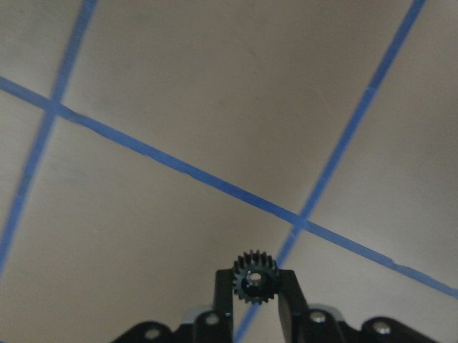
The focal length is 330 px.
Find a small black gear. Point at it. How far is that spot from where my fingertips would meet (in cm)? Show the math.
Where the fingertips would meet: at (254, 291), depth ≈ 16.0 cm
Small black gear: at (255, 269), depth ≈ 14.9 cm
Ahead = object depth - fingertip depth = 14.9 - 16.0 = -1.1 cm
Right of the fingertips ≈ -0.1 cm
Down from the fingertips ≈ -1.4 cm
Distance = √(ahead² + right² + down²) = √((-1.1)² + (-0.1)² + (-1.4)²) = 1.8 cm
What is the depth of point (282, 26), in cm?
27.9
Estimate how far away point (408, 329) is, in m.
0.10
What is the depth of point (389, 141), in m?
0.31
